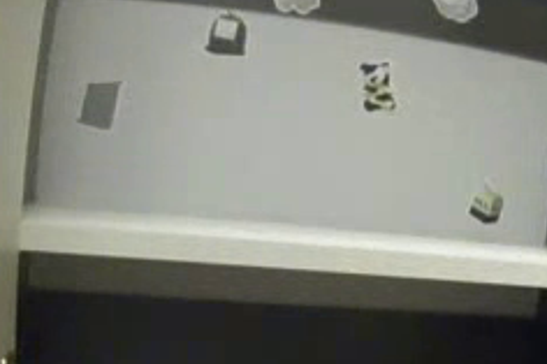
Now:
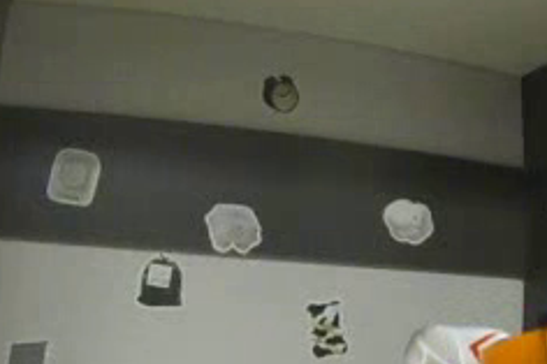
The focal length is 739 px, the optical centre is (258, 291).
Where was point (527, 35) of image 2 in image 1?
out of view
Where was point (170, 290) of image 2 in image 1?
[235, 42]
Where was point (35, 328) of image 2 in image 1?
[110, 70]
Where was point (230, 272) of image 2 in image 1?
[291, 29]
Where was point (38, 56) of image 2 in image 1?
out of view
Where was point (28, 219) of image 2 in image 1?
out of view
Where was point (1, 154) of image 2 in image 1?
out of view
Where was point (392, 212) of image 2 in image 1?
out of view
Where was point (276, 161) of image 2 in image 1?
out of view
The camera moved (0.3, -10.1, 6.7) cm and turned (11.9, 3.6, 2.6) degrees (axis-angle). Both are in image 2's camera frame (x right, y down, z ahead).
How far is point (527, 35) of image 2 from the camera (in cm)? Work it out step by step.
Same point in image 1: out of view, so can't triangulate
Depth by eye: about 54.4 cm
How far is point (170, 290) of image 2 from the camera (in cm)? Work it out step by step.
Same point in image 1: (235, 42)
Lens distortion: too large to triangulate
Depth by eye: about 54.2 cm
